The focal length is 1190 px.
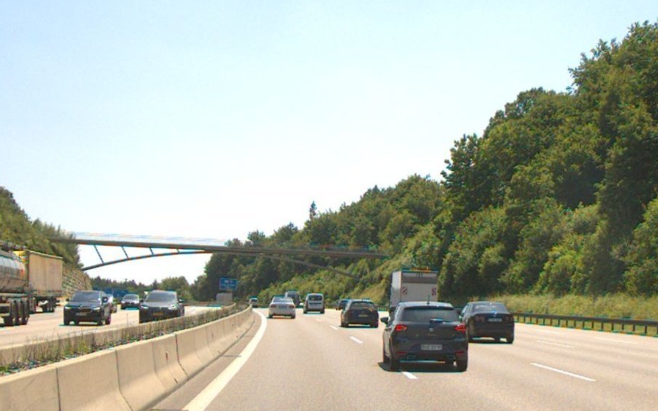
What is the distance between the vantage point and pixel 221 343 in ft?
104

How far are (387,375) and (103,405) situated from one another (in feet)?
37.4

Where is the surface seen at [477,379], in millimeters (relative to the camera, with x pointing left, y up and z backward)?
(-2846, -3176, -22466)

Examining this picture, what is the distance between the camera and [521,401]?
17947mm

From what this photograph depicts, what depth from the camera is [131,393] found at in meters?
14.8

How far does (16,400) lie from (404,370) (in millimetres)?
16589

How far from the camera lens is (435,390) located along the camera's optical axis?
65.0 ft

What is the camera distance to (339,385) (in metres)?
20.8

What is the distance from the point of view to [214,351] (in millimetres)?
28537

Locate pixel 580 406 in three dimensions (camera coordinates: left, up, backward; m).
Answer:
(-3.65, -2.78, -17.02)

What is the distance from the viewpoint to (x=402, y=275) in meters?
74.5

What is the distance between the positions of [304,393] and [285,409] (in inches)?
112

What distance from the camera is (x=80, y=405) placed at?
1174 cm

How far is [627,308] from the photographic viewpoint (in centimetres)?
7502

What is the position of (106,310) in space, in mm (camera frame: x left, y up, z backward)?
(10902, -4873, -57902)
